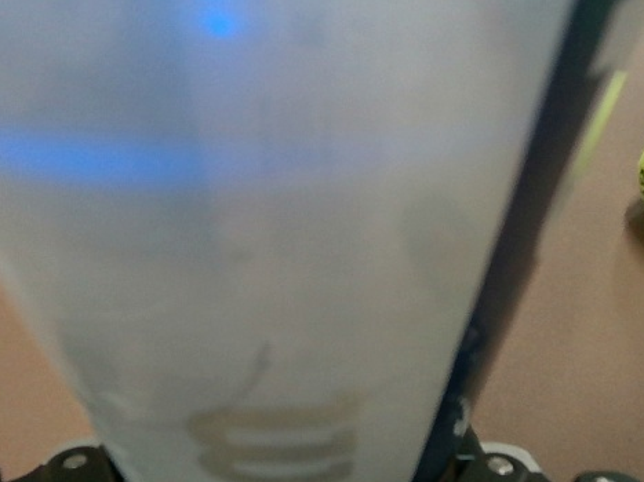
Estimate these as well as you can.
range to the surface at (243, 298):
2 inches
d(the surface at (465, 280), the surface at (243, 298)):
1 inch
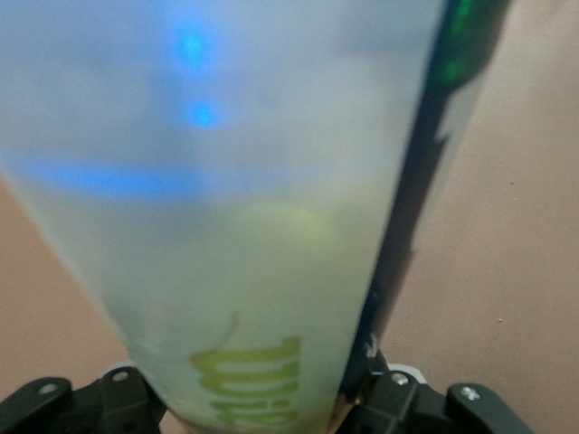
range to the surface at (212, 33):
3 inches
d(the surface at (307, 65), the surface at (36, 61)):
2 inches
